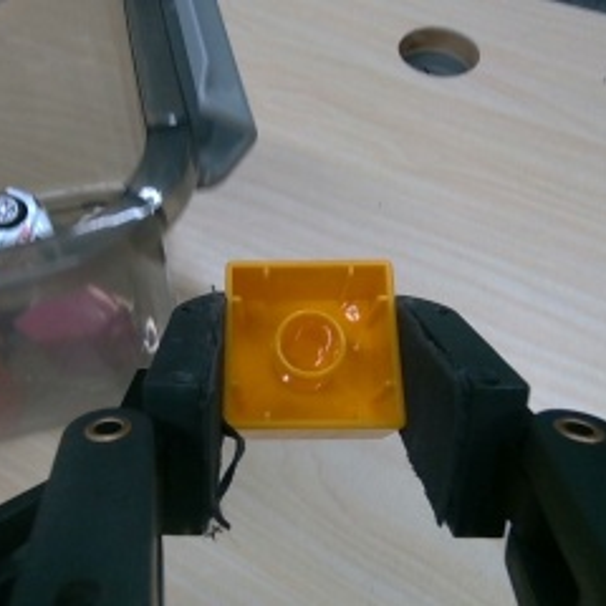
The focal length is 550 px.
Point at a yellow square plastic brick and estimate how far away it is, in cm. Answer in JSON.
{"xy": [311, 347], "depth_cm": 10.5}
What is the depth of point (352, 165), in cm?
29.3
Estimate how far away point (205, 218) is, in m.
0.28
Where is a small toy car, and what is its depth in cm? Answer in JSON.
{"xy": [16, 220], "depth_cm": 21.9}
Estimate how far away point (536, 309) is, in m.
0.25
